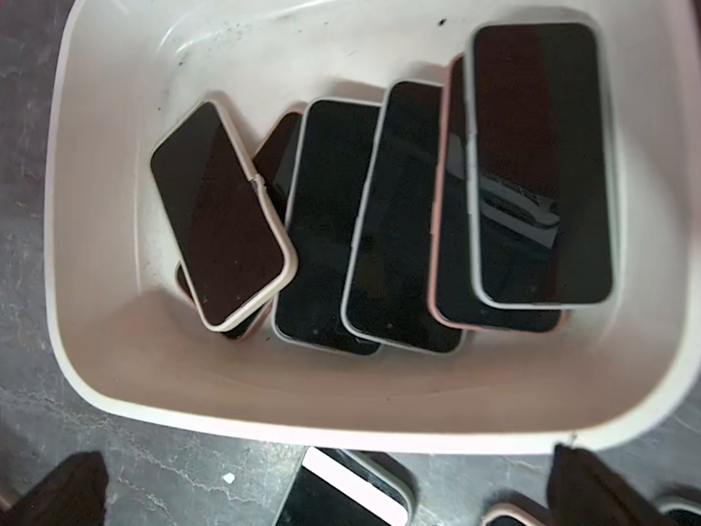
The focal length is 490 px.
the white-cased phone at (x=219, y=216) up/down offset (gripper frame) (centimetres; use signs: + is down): 6.3
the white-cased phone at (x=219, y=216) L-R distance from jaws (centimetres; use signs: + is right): -7.2
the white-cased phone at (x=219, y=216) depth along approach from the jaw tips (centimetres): 23.3
